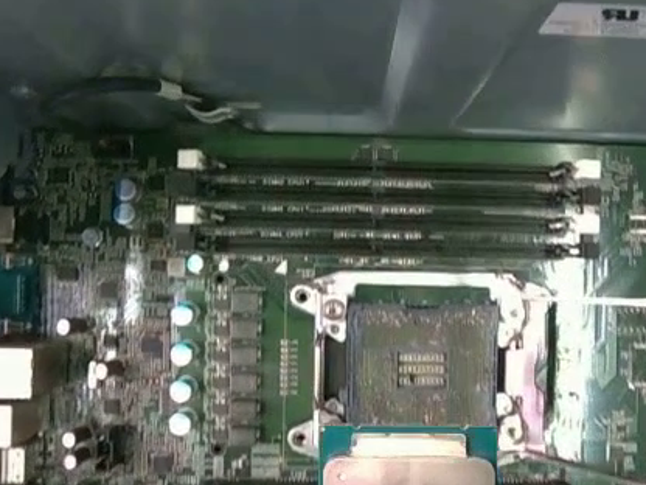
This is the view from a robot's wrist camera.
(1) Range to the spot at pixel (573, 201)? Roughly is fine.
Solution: 229 mm.
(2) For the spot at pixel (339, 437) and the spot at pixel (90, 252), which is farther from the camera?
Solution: The spot at pixel (90, 252).
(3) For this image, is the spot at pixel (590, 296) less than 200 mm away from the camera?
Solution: No.
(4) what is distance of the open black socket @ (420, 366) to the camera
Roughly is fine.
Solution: 236 mm.
